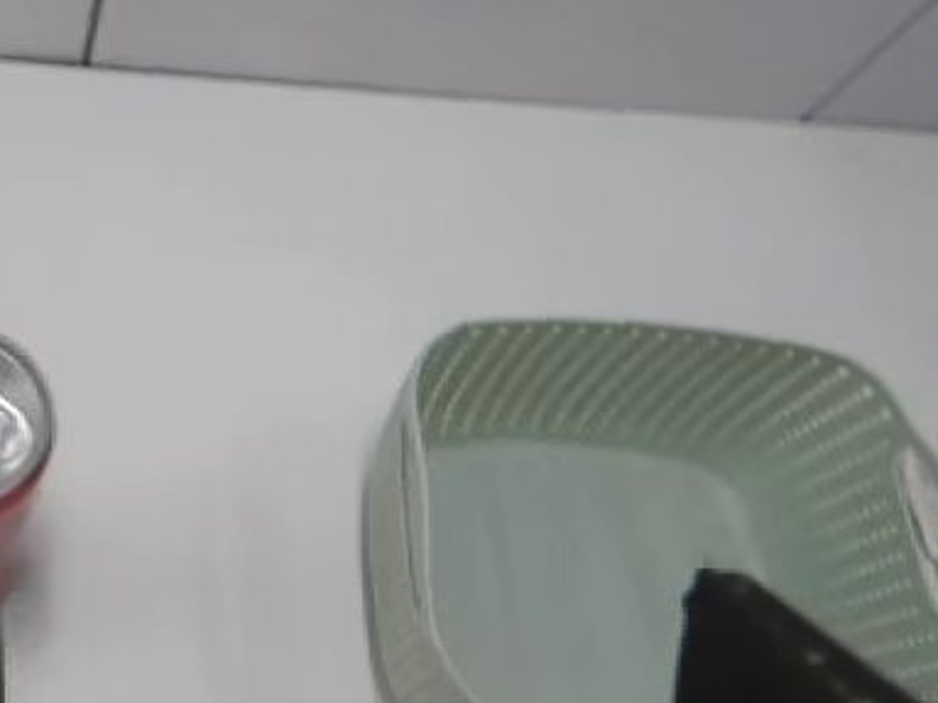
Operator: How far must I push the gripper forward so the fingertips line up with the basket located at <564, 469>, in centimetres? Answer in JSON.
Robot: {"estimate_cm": 39.1}
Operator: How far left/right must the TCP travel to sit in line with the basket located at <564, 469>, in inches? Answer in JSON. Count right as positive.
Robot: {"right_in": 4.3}
